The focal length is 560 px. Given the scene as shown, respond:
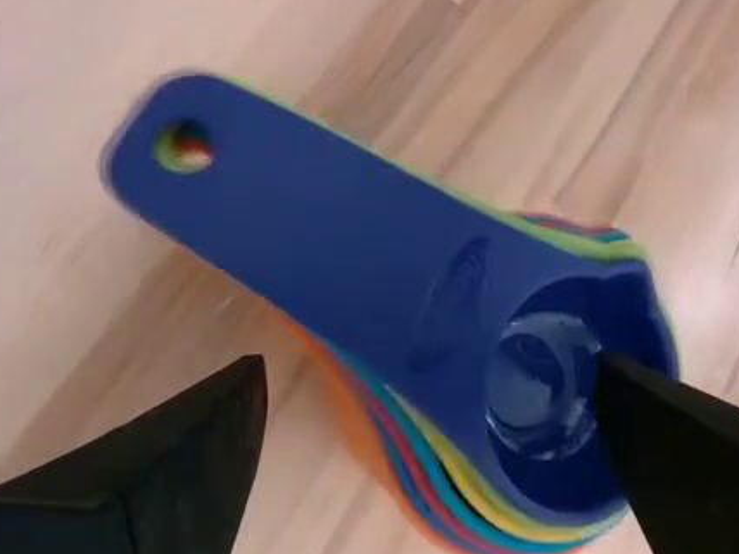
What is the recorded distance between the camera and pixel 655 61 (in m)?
0.22

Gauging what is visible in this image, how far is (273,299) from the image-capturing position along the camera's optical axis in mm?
97

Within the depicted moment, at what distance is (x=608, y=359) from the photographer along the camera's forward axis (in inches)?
3.97

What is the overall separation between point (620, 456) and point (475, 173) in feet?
0.39

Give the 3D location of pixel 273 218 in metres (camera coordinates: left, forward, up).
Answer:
(0.017, 0.099, 0.010)

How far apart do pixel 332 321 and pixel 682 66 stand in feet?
0.70

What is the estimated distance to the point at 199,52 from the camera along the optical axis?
0.16 m

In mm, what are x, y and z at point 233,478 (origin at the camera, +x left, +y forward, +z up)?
(21, 87, -32)

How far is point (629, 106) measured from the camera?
0.714 ft

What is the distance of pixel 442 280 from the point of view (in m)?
0.10

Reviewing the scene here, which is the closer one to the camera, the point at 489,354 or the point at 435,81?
the point at 489,354

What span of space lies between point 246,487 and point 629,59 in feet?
0.70

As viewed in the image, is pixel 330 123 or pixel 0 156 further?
pixel 330 123

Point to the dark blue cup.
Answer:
(406, 294)

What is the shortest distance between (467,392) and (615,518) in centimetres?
5.0

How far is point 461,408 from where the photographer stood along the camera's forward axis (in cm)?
10.4

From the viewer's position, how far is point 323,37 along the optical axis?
6.80 inches
